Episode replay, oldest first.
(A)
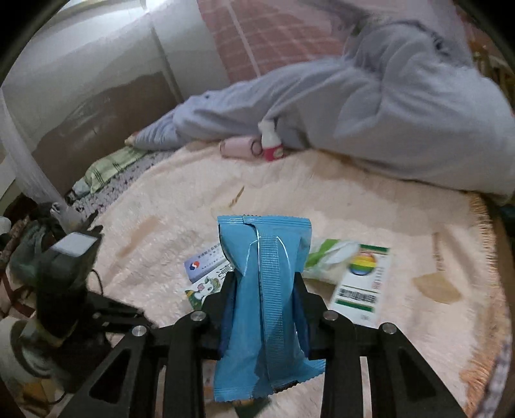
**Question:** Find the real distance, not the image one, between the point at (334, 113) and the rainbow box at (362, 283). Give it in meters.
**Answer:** 0.29 metres.

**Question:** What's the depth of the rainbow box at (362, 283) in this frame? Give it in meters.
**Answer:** 0.18 metres.

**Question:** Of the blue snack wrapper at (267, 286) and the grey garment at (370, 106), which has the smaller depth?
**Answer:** The blue snack wrapper.

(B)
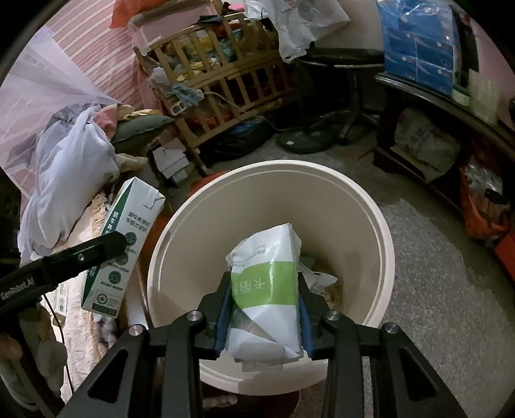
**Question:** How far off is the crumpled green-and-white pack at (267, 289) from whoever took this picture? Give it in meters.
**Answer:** 0.09 metres.

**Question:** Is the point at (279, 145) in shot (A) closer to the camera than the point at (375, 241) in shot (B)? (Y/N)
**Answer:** N.

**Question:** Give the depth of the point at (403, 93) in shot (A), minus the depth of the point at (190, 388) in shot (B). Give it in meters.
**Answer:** 0.14 metres.

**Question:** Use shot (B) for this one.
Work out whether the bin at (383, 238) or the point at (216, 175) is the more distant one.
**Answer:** The point at (216, 175).

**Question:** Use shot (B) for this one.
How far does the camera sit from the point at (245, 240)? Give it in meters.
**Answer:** 0.12 metres.

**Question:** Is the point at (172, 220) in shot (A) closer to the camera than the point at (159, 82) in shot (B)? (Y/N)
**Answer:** Y.

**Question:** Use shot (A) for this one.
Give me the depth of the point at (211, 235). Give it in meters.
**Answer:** 0.36 metres.

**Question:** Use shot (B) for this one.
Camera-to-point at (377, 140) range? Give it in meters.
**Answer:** 0.71 metres.

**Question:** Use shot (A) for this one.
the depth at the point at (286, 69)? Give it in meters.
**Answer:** 0.40 metres.

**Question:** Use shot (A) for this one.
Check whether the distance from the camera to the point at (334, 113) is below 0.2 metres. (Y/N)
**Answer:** N.

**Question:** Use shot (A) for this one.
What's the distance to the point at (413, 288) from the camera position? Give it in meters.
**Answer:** 0.17 metres.

